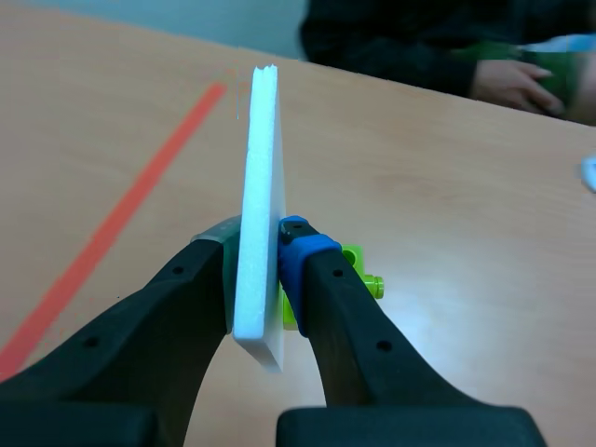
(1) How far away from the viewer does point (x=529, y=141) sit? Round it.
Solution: 0.44 meters.
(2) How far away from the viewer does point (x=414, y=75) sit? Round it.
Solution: 0.56 meters.
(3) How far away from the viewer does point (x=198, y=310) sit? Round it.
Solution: 0.09 meters.
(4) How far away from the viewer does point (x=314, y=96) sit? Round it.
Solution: 0.46 meters.
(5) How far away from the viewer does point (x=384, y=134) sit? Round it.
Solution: 0.43 meters.
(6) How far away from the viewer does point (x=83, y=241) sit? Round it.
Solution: 0.32 meters.
